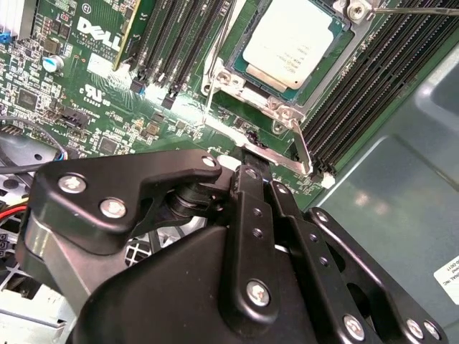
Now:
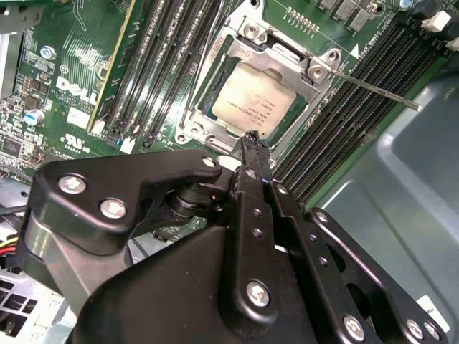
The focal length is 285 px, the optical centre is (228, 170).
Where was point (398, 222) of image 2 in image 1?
[448, 167]
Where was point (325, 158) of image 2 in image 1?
[358, 113]
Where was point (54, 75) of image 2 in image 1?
[75, 15]
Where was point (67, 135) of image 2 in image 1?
[87, 86]
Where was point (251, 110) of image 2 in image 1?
[284, 54]
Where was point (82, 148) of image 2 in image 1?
[102, 101]
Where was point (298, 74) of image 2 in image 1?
[337, 13]
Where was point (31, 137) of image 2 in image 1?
[49, 88]
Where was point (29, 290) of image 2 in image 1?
hidden
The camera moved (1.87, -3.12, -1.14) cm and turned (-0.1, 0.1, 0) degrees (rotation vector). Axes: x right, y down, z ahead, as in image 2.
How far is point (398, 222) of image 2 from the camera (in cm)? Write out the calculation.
Same point in image 1: (448, 167)
Lens distortion: small
With the camera's turn undone = (448, 167) rotated by (0.1, -0.1, 0) degrees = (447, 167)
Parallax in y = 167 − 222 = -55 px
Pixels from centre = 167 − 170 = -3 px
Depth = (focal length × move down − pixels from centre × move ahead) ÷ parallax = (285 × (-3.12) − (-3) × (-1.14)) ÷ (-55) = (-889.2 − 3.42) ÷ (-55) = -892.62 ÷ (-55) = 16.2 cm
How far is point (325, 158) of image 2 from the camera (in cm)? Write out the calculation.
Same point in image 1: (358, 113)
Lens distortion: small
With the camera's turn undone = (358, 113) rotated by (0.1, -0.1, 0) degrees = (357, 113)
Parallax in y = 113 − 158 = -45 px
Pixels from centre = 113 − 170 = -57 px
Depth = (focal length × move down − pixels from centre × move ahead) ÷ parallax = (285 × (-3.12) − (-57) × (-1.14)) ÷ (-45) = (-889.2 − 64.98) ÷ (-45) = -954.18 ÷ (-45) = 21.2 cm
